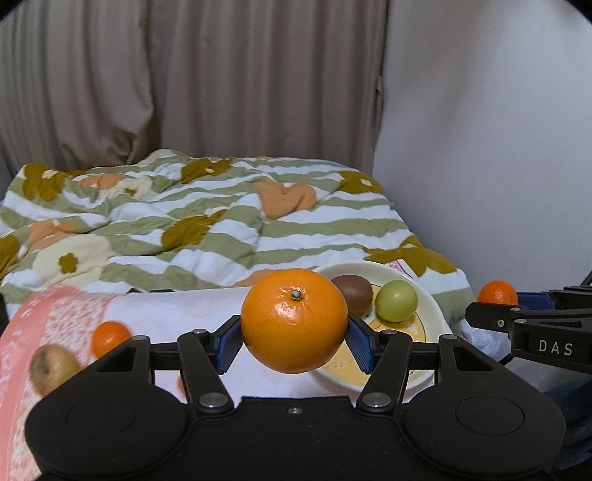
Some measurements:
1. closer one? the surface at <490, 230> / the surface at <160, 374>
The surface at <160, 374>.
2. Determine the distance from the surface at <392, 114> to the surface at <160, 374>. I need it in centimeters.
127.4 cm.
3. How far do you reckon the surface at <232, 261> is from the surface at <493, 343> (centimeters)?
75.7 cm.
